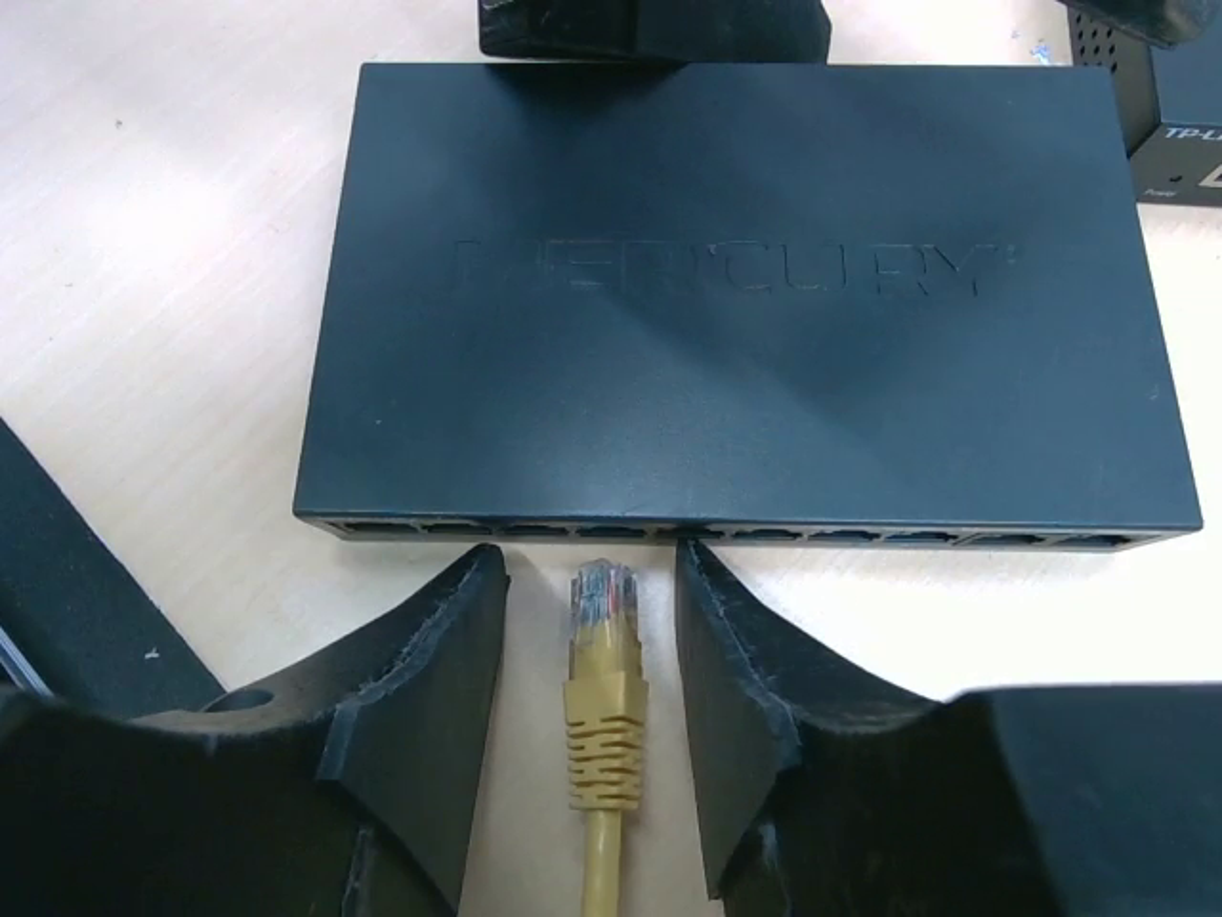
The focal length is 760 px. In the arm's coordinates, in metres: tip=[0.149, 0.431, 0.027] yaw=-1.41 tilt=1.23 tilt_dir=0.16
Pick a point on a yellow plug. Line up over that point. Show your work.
Yellow plug: pixel (604, 688)
Going straight down, the gripper lands at: (588, 561)
Gap right in the picture ≈ 0.003 m
Gap up in the picture ≈ -0.025 m
Picture right, in the arm's axes = (cos(yaw), sin(yaw)) = (cos(-1.41), sin(-1.41)) = (0.160, -0.987)
Picture up, in the arm's axes = (-sin(yaw), cos(yaw)) = (0.987, 0.160)
Move = gap right × picture right + gap up × picture up = 0.003 × (0.160, -0.987) + (-0.025) × (0.987, 0.160) = (-0.024, -0.007) m
Goal = tip + move = (0.149, 0.431) + (-0.024, -0.007) = (0.125, 0.424) m
Distance to move = √((-0.024)² + (-0.007)²) = 0.025 m
Already lined up (within 0.02 m)? 0.025 ≥ 0.02, so no
